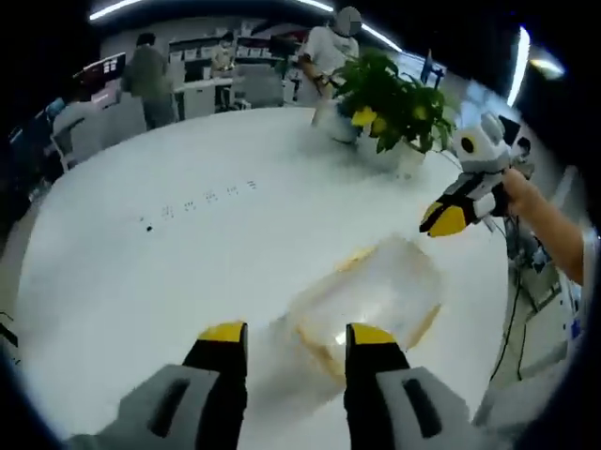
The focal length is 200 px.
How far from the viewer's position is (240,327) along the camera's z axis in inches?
3.78

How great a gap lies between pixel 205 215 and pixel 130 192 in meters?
0.232

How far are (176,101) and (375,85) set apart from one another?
249.1 cm

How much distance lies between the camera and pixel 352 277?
25.9 centimetres

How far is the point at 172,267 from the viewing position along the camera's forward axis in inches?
9.04

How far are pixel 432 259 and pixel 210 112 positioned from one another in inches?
108.49

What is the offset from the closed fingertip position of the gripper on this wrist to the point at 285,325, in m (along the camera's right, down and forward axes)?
(-0.011, 0.055, 0.082)

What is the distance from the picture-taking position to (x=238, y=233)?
0.942 feet

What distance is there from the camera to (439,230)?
17.7cm

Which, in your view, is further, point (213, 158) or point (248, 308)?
point (213, 158)

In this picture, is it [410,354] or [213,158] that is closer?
[410,354]

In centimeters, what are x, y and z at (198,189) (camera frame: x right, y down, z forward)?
(-19.4, -8.3, 34.7)

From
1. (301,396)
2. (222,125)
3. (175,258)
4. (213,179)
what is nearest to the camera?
(301,396)

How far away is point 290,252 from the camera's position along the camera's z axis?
0.277 metres

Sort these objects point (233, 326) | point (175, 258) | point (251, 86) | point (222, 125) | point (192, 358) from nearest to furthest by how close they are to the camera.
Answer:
point (192, 358) → point (233, 326) → point (175, 258) → point (222, 125) → point (251, 86)

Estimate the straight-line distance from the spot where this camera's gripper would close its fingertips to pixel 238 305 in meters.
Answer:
0.118

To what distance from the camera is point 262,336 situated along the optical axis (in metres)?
0.194

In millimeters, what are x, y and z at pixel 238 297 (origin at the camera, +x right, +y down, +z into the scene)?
(-70, 78, 221)

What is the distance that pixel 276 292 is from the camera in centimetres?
23.3

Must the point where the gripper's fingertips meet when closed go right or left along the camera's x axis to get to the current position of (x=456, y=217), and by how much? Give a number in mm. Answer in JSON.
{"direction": "right", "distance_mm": 173}

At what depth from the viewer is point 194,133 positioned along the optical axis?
1.849 ft

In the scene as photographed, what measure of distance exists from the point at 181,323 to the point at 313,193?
1.027 feet

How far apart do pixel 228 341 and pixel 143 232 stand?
0.291m

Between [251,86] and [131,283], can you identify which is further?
[251,86]

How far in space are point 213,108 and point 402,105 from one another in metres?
2.538

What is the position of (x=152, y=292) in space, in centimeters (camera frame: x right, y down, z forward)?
(-18.9, 7.9, 19.9)

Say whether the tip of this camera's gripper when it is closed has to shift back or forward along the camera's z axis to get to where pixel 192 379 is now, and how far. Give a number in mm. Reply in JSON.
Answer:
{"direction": "back", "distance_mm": 77}
